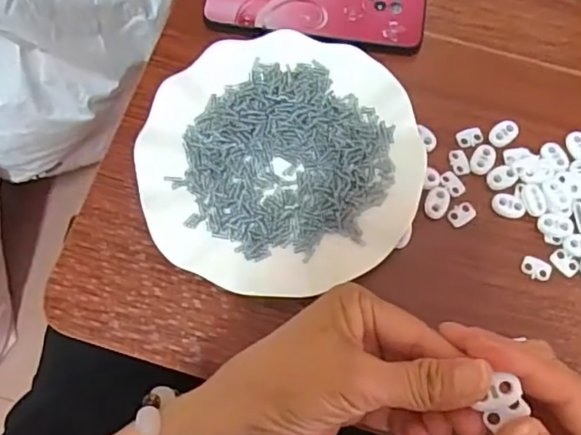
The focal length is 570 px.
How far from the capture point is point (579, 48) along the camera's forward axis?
0.428 metres

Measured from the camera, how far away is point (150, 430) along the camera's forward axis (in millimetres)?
242

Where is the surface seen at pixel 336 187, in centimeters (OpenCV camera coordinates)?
(3.1, -2.0, 38.2)

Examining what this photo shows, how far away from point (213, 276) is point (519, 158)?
22.6 cm

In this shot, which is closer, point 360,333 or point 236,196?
point 360,333

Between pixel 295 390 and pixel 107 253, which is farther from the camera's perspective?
pixel 107 253

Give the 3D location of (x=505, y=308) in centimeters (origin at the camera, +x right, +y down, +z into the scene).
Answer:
(14.0, 5.9, 36.9)

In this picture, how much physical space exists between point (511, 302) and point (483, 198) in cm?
7.3

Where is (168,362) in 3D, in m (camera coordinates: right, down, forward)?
(-0.078, 0.092, 0.366)

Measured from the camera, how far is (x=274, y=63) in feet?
1.340

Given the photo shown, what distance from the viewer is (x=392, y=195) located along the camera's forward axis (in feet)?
1.234

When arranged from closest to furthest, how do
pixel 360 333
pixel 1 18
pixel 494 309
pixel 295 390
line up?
pixel 295 390 < pixel 360 333 < pixel 494 309 < pixel 1 18

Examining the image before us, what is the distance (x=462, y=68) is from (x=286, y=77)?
0.136 meters

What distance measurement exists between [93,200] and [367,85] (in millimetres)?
206

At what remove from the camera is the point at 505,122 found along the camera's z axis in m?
0.404

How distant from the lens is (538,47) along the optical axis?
1.411 feet

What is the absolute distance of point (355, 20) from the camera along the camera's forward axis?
42.6 cm

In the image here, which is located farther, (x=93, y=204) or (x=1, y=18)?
(x=1, y=18)

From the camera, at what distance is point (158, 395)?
0.841ft

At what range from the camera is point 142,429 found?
0.242 metres

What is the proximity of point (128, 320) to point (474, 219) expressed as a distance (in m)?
0.240

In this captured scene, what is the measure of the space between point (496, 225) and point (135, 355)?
0.834 ft

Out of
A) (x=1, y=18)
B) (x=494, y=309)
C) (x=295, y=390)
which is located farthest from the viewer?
(x=1, y=18)
